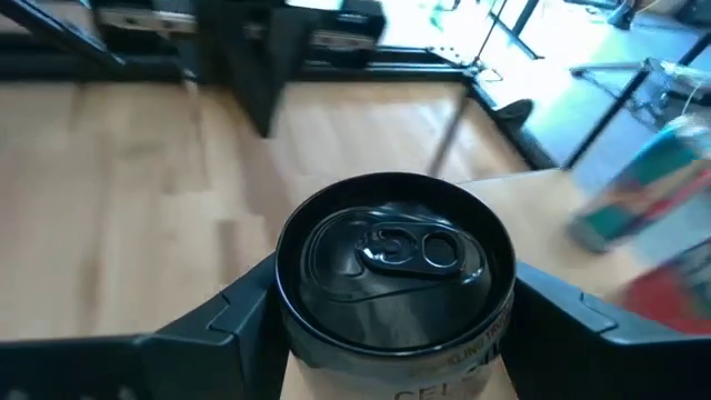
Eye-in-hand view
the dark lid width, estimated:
0.041 metres.
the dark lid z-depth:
0.075 metres.
